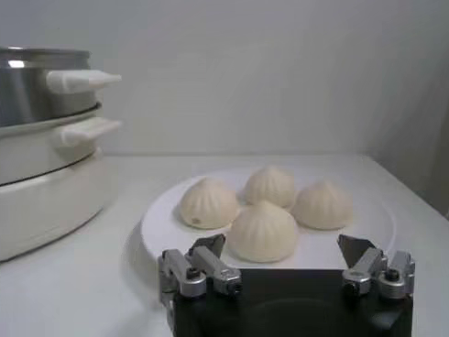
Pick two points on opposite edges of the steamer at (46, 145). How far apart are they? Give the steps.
Real span ≈ 21.3 cm
Edges: (46, 48), (46, 243)
Span in pixels = 243 − 48 = 195 px
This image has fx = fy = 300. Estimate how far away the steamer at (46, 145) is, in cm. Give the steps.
Distance = focal length × real span / span in pixels = 300 × 21.3 / 195 = 32.8 cm
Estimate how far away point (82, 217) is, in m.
0.392
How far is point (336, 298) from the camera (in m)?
0.143
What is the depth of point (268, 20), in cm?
58.1
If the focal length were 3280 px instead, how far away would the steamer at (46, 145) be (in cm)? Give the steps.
Distance = focal length × real span / span in pixels = 3280 × 21.3 / 195 = 358.3 cm
